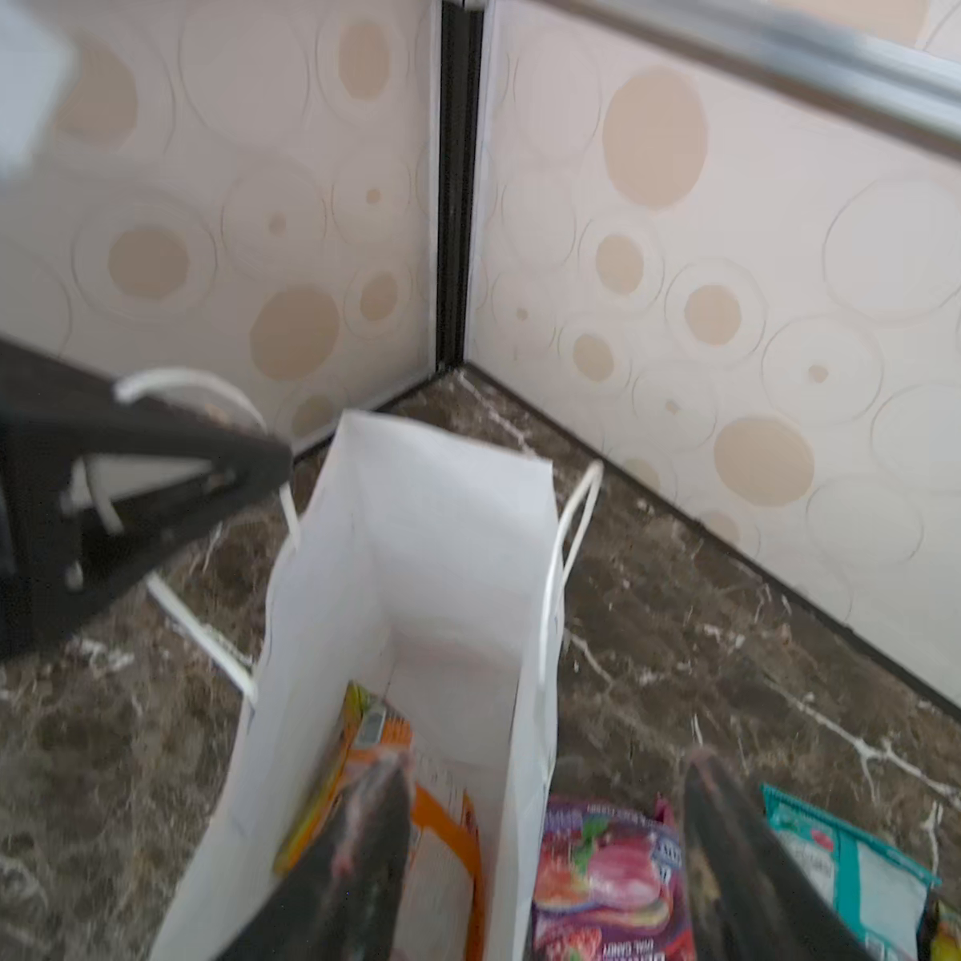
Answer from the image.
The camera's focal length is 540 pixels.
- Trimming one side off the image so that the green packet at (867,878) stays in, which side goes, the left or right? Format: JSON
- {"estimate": "left"}
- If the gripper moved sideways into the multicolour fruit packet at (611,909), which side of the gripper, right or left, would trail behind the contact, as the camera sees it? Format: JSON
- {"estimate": "left"}
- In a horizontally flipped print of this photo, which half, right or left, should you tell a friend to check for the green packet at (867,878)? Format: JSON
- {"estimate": "left"}
